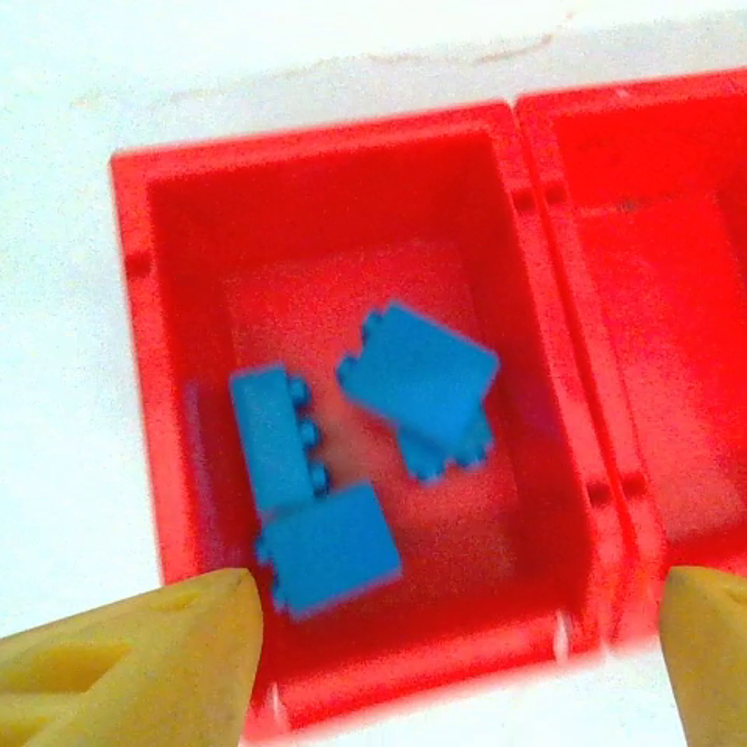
For the blue brick located at 270,397, the width is 2.5 cm.
The distance between the lens and the blue brick located at 270,397 is 20.6 cm.
Based on the photo, the length of the blue brick located at 270,397 is estimated at 4.8 cm.
